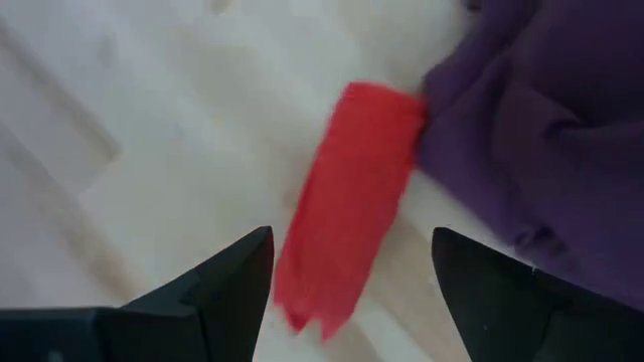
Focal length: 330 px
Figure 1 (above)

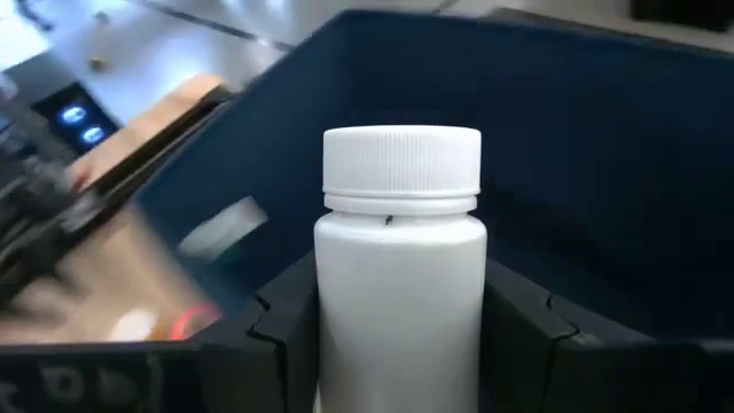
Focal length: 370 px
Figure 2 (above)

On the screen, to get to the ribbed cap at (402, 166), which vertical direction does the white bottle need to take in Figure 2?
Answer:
up
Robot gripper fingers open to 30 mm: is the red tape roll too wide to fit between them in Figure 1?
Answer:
yes
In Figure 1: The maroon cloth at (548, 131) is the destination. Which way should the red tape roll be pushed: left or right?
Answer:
right
